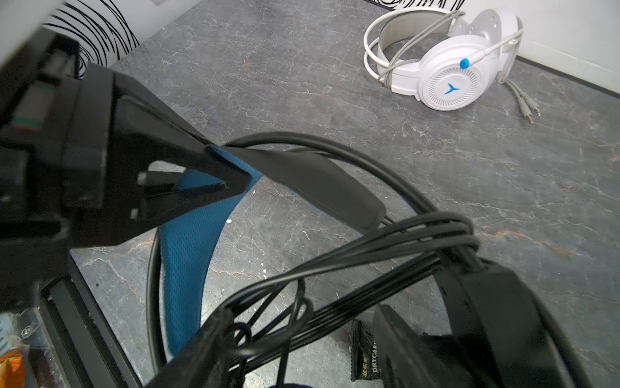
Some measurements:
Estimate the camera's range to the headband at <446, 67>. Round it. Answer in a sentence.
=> The photo places the headband at <446, 67> at a depth of 0.28 m.
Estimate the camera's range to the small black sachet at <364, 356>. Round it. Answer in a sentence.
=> The photo places the small black sachet at <364, 356> at a depth of 0.23 m.
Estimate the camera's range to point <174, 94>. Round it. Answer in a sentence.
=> The photo places point <174, 94> at a depth of 0.43 m.
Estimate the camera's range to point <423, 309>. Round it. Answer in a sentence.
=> The photo places point <423, 309> at a depth of 0.25 m.
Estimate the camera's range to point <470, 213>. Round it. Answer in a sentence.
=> The photo places point <470, 213> at a depth of 0.29 m.
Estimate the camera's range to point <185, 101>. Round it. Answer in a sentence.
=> The photo places point <185, 101> at a depth of 0.42 m.
